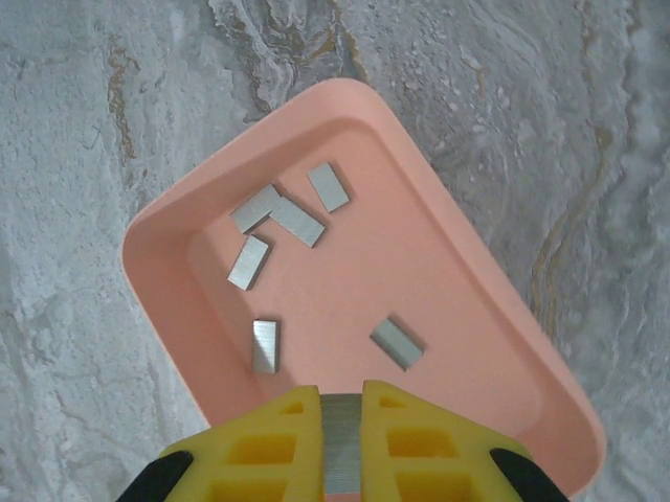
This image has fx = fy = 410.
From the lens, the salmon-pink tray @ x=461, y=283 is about 7.5 in away.
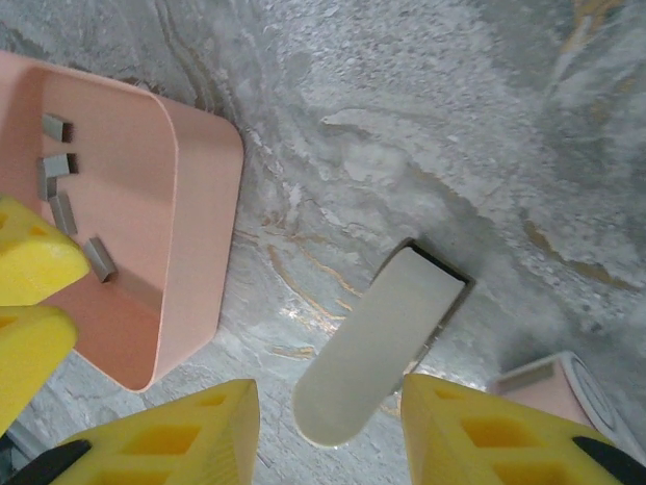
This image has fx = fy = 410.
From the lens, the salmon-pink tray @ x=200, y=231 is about 6.5 in away.
